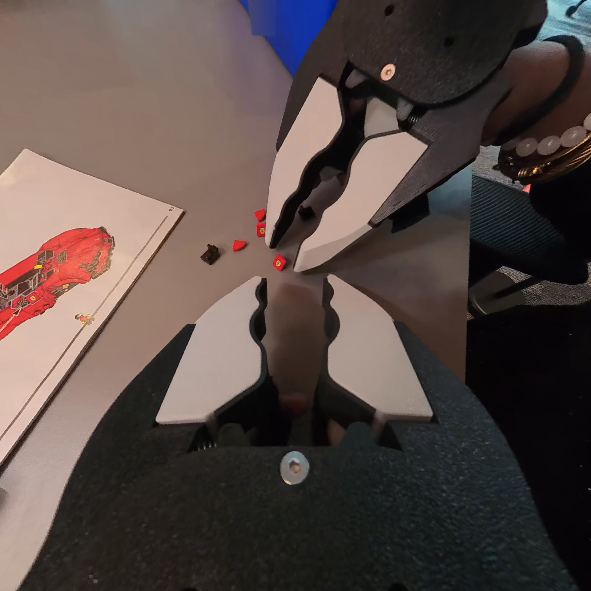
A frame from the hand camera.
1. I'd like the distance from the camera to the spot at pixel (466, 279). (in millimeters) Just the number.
180
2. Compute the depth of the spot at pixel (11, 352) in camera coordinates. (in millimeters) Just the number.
135
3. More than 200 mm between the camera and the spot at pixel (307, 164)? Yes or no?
no
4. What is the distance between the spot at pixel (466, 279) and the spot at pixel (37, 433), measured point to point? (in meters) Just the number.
0.271
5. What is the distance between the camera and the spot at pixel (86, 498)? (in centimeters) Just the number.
4.9
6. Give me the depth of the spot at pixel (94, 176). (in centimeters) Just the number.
18.5
